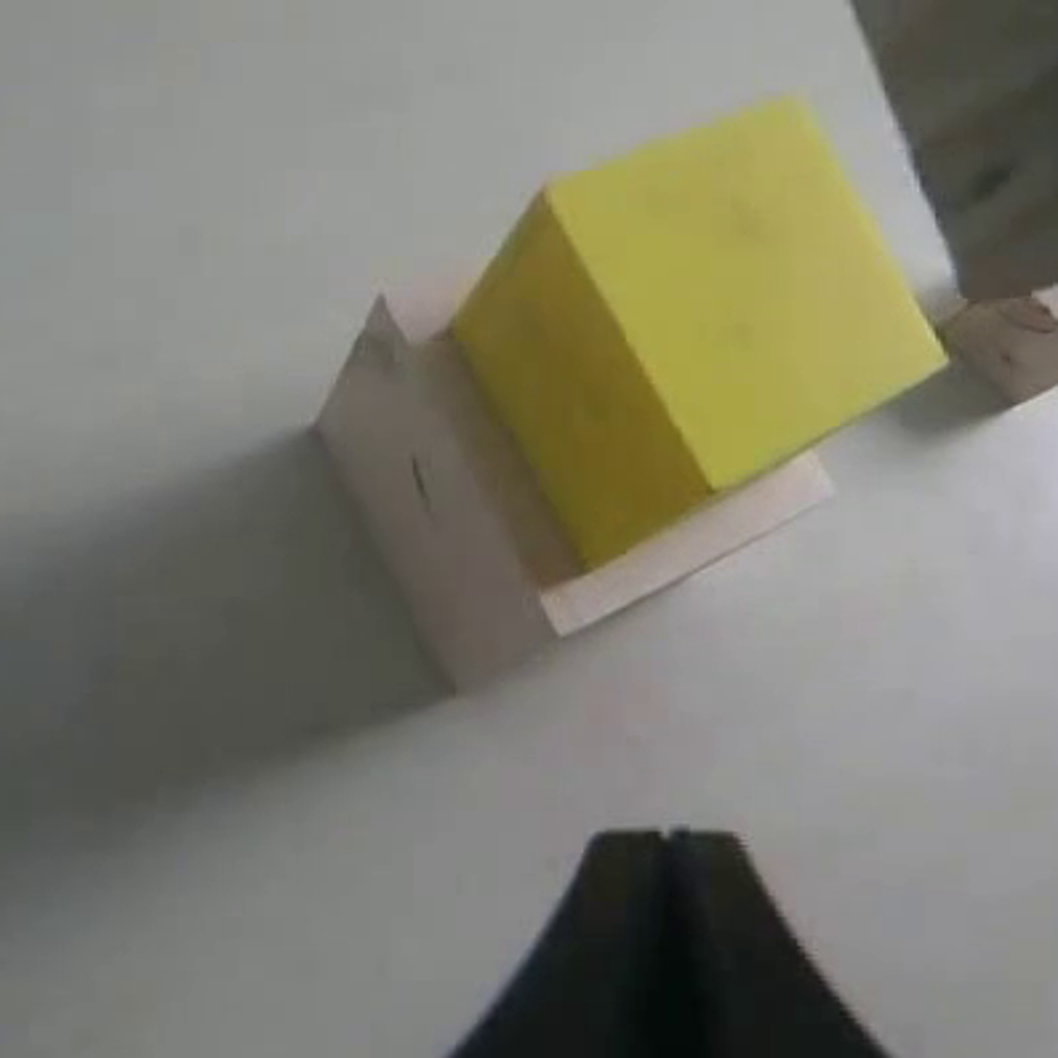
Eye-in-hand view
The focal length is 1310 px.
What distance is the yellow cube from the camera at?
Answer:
22.9 cm
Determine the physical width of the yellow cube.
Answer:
8.3 cm
